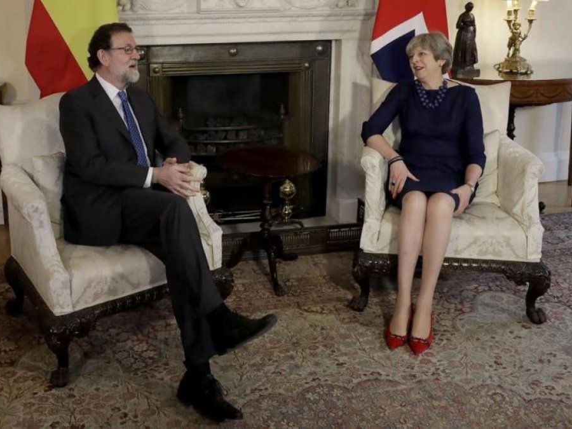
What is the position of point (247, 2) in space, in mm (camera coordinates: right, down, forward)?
(-176, -971, 3777)

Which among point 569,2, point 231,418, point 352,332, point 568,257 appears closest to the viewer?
point 231,418

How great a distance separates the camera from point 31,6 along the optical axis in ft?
11.7

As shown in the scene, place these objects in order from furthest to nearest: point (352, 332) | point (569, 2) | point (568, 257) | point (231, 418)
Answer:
point (569, 2)
point (568, 257)
point (352, 332)
point (231, 418)

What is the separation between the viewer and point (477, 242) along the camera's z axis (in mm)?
3004

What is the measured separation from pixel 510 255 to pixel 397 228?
423mm

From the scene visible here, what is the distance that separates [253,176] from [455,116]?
0.81 m

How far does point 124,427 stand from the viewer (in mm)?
2391

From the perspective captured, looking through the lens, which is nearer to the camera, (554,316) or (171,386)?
(171,386)

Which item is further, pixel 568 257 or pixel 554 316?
pixel 568 257

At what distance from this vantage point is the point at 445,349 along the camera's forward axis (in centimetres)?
288

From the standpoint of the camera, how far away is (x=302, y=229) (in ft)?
12.4

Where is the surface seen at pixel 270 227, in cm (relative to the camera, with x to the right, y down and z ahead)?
(-7, 6, 363)

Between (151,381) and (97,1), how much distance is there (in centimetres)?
166

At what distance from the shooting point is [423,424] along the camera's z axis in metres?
2.43

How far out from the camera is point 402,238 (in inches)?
115

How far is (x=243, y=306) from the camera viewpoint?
322 centimetres

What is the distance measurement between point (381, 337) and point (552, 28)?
2565mm

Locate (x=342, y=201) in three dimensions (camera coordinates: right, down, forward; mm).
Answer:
(282, -67, 4146)

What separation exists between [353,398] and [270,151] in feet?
4.41

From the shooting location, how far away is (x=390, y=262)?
3.05 m

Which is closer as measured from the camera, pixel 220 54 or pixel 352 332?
pixel 352 332

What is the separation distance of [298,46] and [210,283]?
182cm
